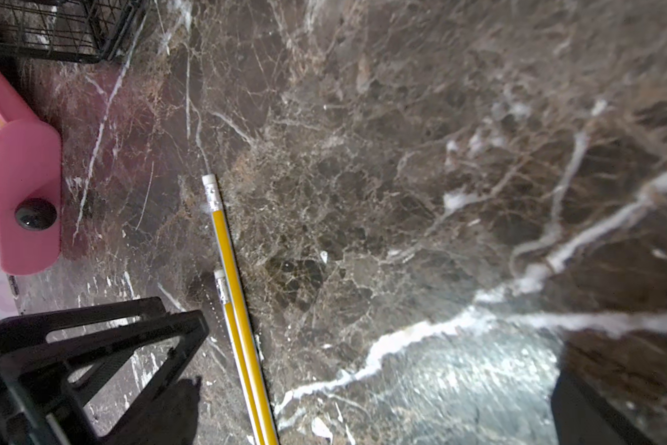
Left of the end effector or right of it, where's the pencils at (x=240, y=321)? left
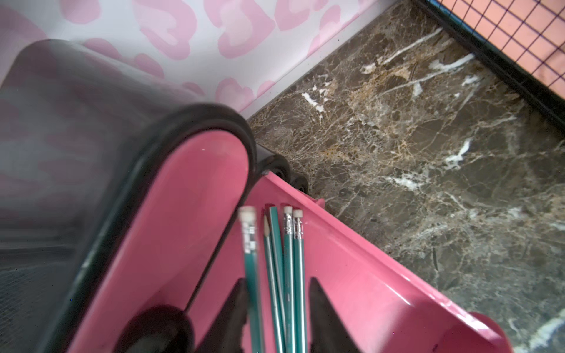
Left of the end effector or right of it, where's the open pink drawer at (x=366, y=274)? right
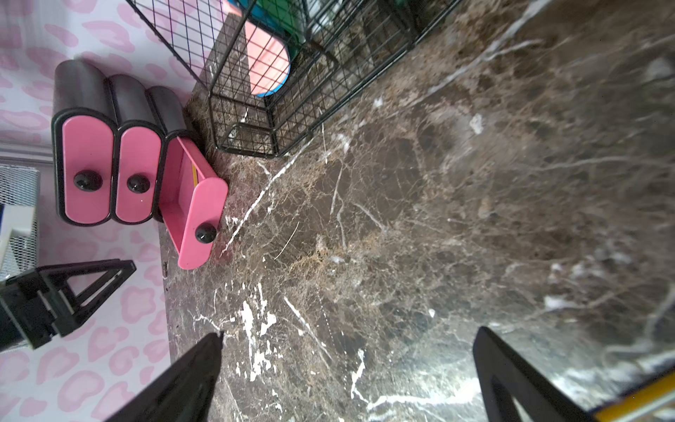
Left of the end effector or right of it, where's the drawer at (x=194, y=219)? left
